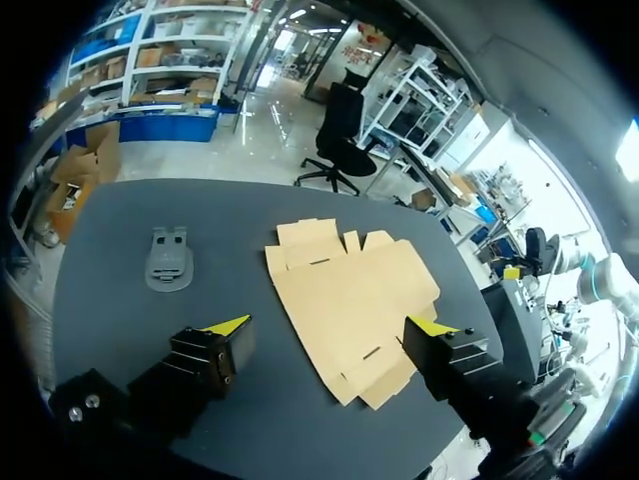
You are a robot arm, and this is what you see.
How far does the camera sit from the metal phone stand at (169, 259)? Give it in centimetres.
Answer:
24.3cm
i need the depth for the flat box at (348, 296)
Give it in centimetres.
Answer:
37.9cm
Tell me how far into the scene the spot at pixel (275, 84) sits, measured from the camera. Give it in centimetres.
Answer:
370.4cm
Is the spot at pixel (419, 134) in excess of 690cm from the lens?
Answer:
no
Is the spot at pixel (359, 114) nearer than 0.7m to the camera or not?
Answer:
no
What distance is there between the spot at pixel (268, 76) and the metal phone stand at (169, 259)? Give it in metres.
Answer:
5.216m
